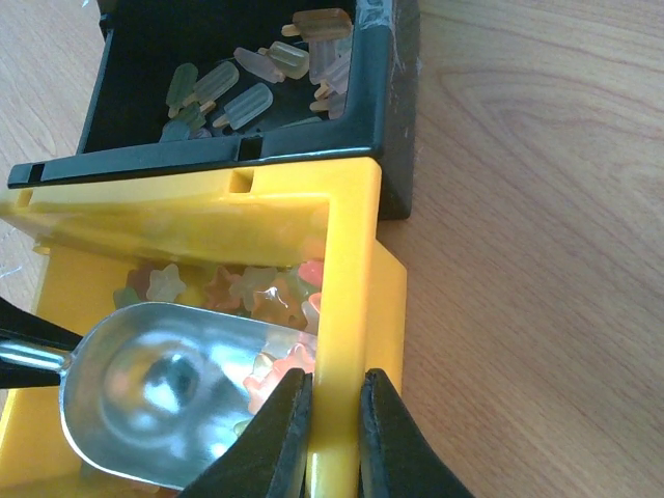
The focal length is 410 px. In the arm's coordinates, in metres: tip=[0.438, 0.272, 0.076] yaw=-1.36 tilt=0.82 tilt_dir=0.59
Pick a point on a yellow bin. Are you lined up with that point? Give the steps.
Yellow bin: pixel (348, 238)
Spot straight below the gripper: (337, 392)
Offset right in the image ≈ 0.007 m
Offset up in the image ≈ 0.033 m
Image right, in the arm's axes = (cos(yaw), sin(yaw)) = (cos(-1.36), sin(-1.36)) = (0.209, -0.978)
Image up, in the arm's axes = (-sin(yaw), cos(yaw)) = (0.978, 0.209)
Move = offset right × image right + offset up × image up = 0.007 × (0.209, -0.978) + 0.033 × (0.978, 0.209) = (0.034, 0.000) m
Goal = tip + move = (0.438, 0.272) + (0.034, 0.000) = (0.472, 0.272) m
Distance to move = √(0.034² + 0.000²) = 0.034 m
Lined up (within 0.02 m)? 0.034 ≥ 0.02, so no
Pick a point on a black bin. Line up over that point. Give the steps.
Black bin: pixel (379, 113)
Spot straight below the gripper: (337, 392)
Offset right in the image ≈ 0.015 m
Offset up in the image ≈ 0.064 m
Image right, in the arm's axes = (cos(yaw), sin(yaw)) = (cos(-1.36), sin(-1.36)) = (0.209, -0.978)
Image up, in the arm's axes = (-sin(yaw), cos(yaw)) = (0.978, 0.209)
Move = offset right × image right + offset up × image up = 0.015 × (0.209, -0.978) + 0.064 × (0.978, 0.209) = (0.066, -0.001) m
Goal = tip + move = (0.438, 0.272) + (0.066, -0.001) = (0.504, 0.271) m
Distance to move = √(0.066² + (-0.001)²) = 0.066 m
Lined up before the move (within 0.02 m)? 0.066 ≥ 0.02, so no
